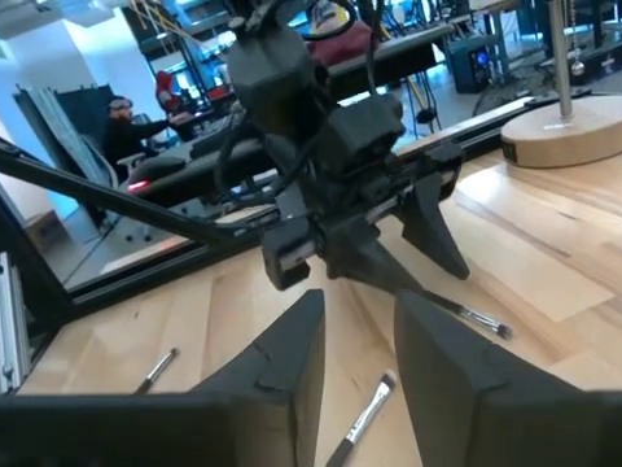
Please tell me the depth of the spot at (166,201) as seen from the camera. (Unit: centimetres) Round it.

82

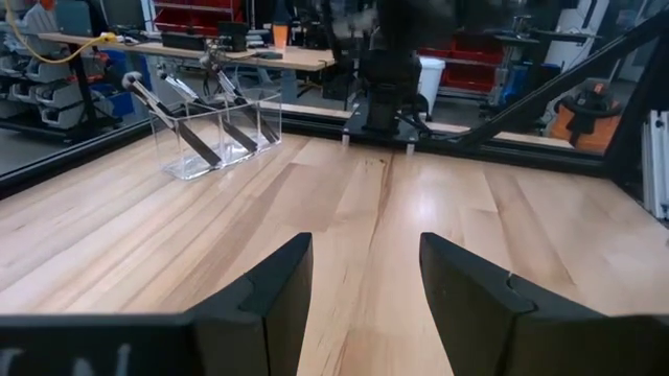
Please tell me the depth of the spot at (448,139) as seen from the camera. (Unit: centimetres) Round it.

56

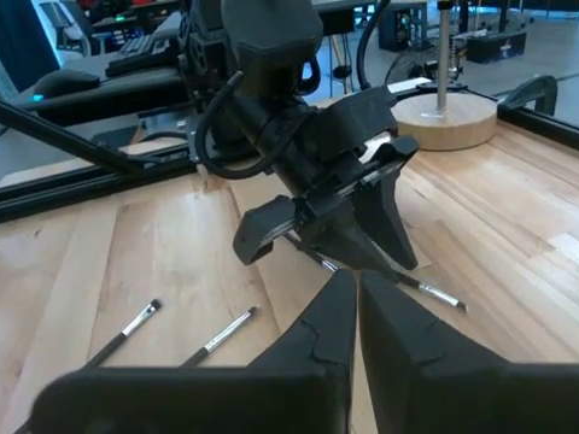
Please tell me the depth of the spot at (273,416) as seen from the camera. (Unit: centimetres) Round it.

4

